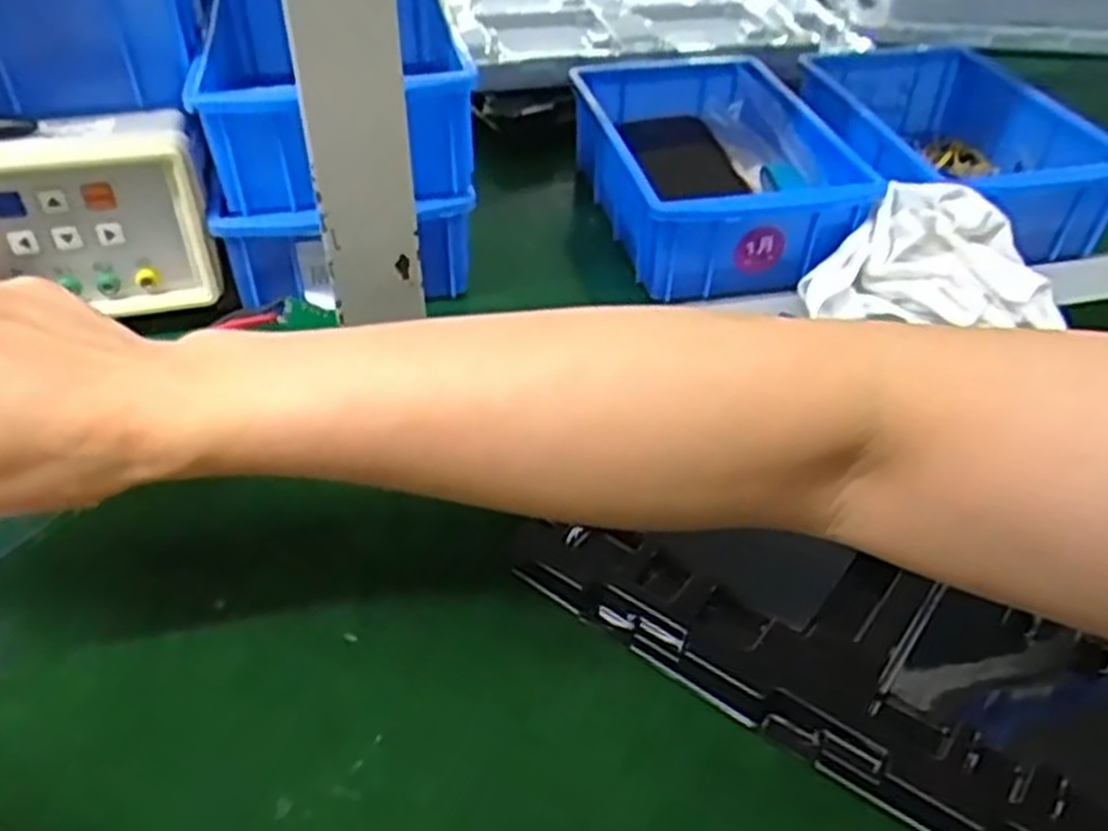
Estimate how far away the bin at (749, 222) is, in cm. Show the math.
Edge pixels: (589, 178), (885, 180)
Real size ≈ 18.9 cm
Size in the image = √((885 - 589)² + (180 - 178)²) = 296 px
Focal length ≈ 930 px
Depth = focal length · real size / size in the image = 930 · 18.9 / 296 = 59.4 cm
